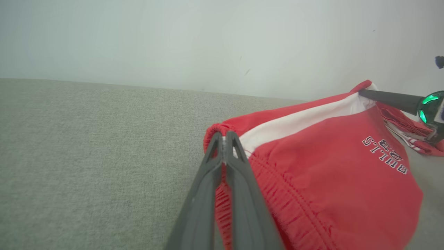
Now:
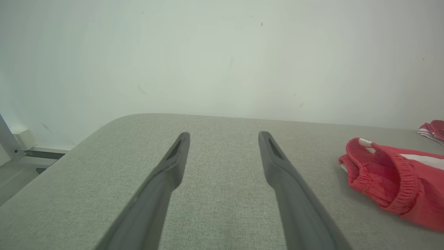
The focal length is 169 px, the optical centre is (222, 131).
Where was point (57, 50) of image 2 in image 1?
out of view
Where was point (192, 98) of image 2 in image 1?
[84, 51]
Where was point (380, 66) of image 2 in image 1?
[335, 32]
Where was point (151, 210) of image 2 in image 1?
on the gripper
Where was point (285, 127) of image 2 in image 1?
[228, 106]
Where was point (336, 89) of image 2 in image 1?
[287, 55]
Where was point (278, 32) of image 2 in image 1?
out of view
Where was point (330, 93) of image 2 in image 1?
[280, 59]
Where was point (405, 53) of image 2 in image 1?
[361, 19]
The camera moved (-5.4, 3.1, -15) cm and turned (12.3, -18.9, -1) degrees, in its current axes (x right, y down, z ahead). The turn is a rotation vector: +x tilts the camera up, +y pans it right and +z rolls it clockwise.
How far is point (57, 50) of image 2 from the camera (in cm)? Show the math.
Match in image 1: out of view, so can't triangulate
Estimated depth ≈ 55.1 cm
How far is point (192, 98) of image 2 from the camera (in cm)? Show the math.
Match in image 1: (84, 51)
Lens distortion: too large to triangulate
Estimated depth ≈ 61.3 cm
